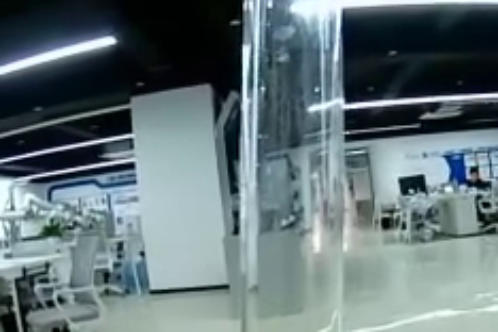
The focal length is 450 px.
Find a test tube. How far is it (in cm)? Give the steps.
Location: (292, 18)
Edges: (241, 284), (341, 284)
Apparent size = 341 - 241 = 100 px
True size: about 2.1 cm
Depth = focal length * true size / apparent size = 450 * 2.1 / 100 = 9.4 cm
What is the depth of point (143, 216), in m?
4.861
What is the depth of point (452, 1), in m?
3.537
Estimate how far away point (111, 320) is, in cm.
389.0
